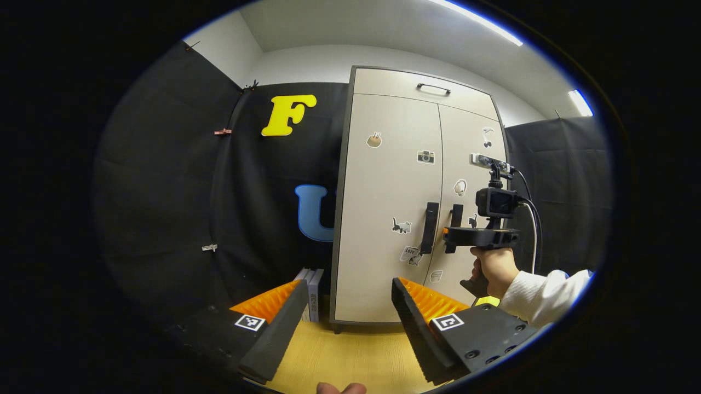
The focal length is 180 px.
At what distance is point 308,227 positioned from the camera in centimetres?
85.5

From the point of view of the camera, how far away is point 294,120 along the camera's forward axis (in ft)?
2.727

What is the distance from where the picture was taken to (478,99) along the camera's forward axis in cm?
40.6

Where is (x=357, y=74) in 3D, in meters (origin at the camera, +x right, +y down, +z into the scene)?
(0.011, -0.457, 0.429)

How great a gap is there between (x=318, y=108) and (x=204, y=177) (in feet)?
2.475

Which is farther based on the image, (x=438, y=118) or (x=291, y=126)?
(x=291, y=126)

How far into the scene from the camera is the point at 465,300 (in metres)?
0.427

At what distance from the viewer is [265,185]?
2.734 feet

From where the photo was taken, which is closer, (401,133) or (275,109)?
(401,133)

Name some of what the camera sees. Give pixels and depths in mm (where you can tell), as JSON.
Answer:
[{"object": "dark upright handle", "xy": [429, 227], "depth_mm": 395}, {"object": "beige shoe cabinet", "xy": [394, 273], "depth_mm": 439}, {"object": "bar handle", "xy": [433, 87], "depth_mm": 417}, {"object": "wooden floor", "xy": [339, 355]}]

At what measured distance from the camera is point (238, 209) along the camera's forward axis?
2.695 ft

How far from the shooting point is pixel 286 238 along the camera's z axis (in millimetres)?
855

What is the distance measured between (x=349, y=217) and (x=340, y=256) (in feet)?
0.393

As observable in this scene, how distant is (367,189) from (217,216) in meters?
0.881

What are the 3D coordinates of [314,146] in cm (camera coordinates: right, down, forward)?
(-19.9, -30.5, 84.0)

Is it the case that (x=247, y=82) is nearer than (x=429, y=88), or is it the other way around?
(x=429, y=88)

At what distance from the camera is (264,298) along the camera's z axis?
102 millimetres

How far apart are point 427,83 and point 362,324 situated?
930mm
